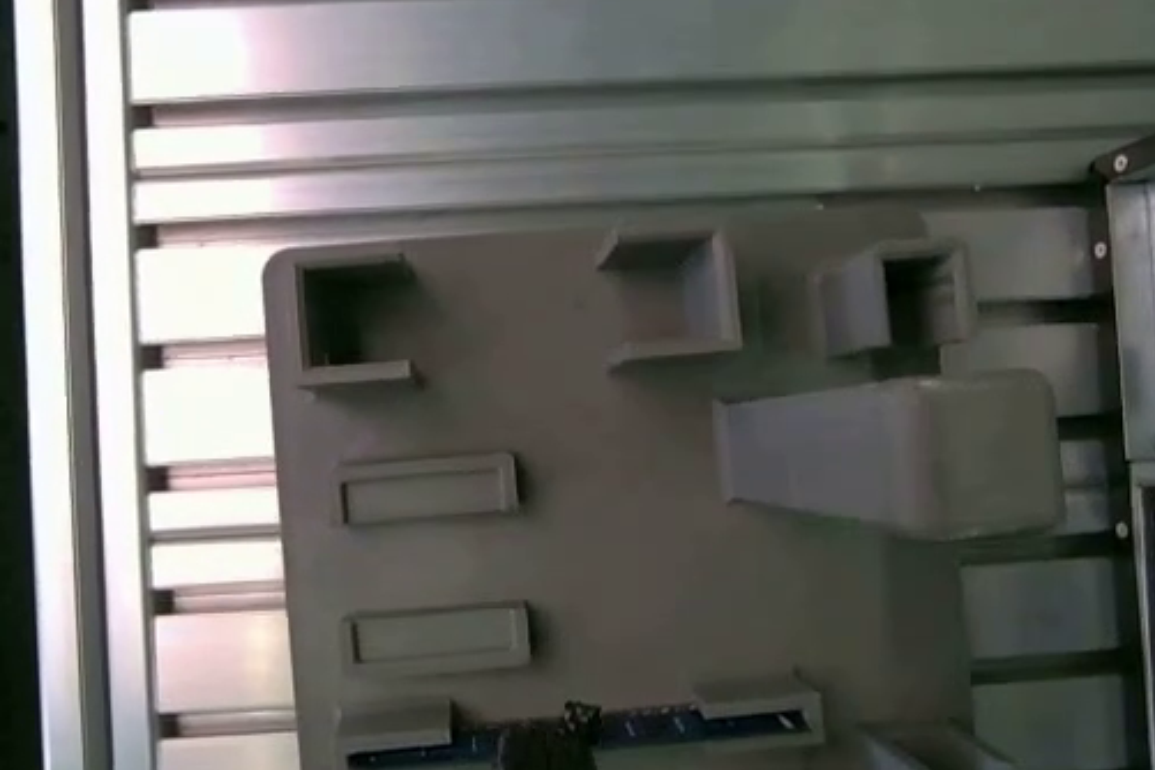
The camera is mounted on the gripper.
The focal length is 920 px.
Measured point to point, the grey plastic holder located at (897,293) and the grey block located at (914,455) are 0.14 metres apart.
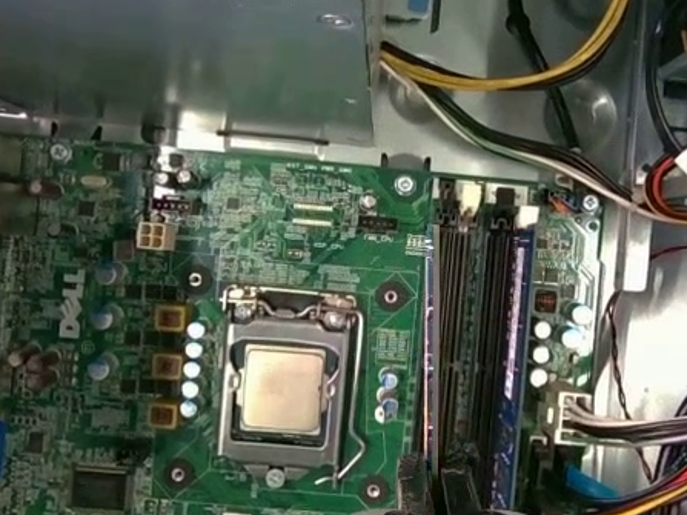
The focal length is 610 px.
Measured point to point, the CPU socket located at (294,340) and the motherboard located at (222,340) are 0.03 metres apart.
